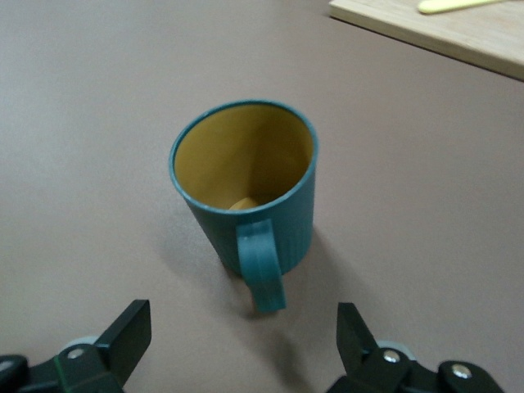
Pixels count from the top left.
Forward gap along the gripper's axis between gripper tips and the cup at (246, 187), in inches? 3.8 inches.
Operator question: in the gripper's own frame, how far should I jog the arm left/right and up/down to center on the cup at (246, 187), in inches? Left 0.2 inches, up 2.5 inches.
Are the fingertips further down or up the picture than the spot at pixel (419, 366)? Up.
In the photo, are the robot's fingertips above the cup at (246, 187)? No.
